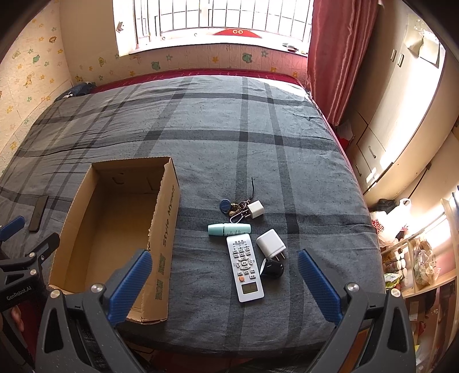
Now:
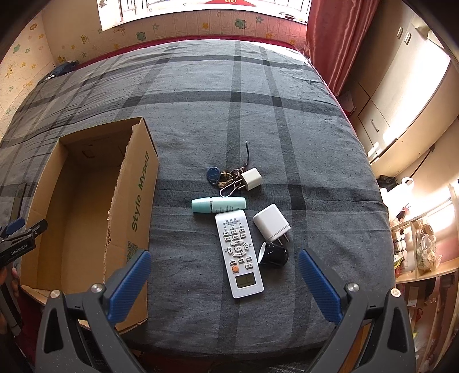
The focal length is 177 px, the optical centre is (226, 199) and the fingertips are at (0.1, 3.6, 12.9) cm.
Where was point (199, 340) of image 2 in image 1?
[210, 337]
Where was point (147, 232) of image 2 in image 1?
[171, 248]
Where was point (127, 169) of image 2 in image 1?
[162, 199]
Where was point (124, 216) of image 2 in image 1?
[159, 234]
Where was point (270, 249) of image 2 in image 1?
[269, 263]
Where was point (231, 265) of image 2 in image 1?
[238, 276]
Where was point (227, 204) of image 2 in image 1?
[236, 229]
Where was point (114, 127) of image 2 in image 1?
[147, 162]
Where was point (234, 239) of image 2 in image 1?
[241, 255]
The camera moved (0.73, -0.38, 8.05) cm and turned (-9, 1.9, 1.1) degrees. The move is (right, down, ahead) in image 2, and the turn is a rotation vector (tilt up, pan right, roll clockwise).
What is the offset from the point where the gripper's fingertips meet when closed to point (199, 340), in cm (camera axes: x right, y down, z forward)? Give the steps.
Match in image 1: (210, 337)
Lens distortion: large, but it has little effect on this depth
Without the rotation = (210, 337) rotated by (9, -1.9, -1.1) degrees = (208, 298)
Parallax in y = 298 - 340 = -42 px
Pixels from centre = 298 - 199 = 99 px
Depth = (focal length * move down - pixels from centre * move ahead) / parallax = (177 * (-0.38) - 99 * 8.05) / (-42) = (-67.26 - 796.95) / (-42) = -864.21 / (-42) = 20.6 cm
Right of the camera: about -4.1 cm
Down from the camera: about 21.7 cm
From the fingertips = (right, down, depth) - fingertips = (-4.1, 21.7, 20.6) - (0.1, 3.6, 12.9) = (-4.2, 18.1, 7.7) cm
If I closed now, would that point be between the fingertips? no
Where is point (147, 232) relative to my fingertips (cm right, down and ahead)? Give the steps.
Match in image 1: (171, 248)
Lens distortion: too large to triangulate
Depth by eye: about 25.8 cm
Right of the camera: about -12.6 cm
Down from the camera: about 5.3 cm
From the fingertips = (right, down, depth) - fingertips = (-12.6, 5.3, 25.8) - (0.1, 3.6, 12.9) = (-12.7, 1.7, 12.9) cm
If I closed now, would that point be between the fingertips? no
